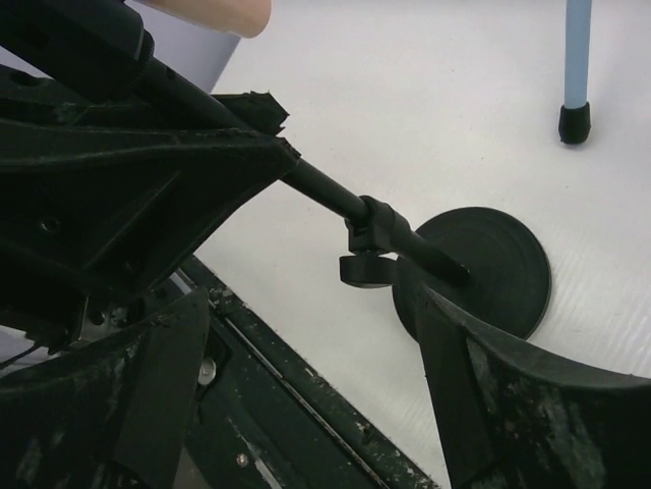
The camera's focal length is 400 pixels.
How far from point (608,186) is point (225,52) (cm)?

About 62.6cm.

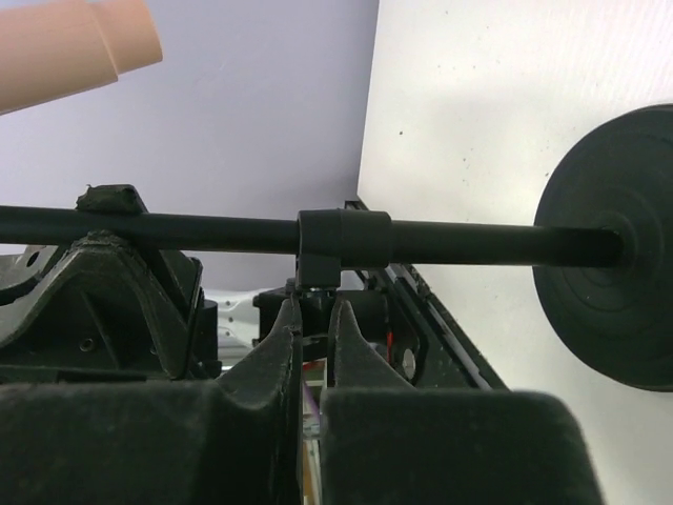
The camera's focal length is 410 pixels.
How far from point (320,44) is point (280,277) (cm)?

About 39.7cm.

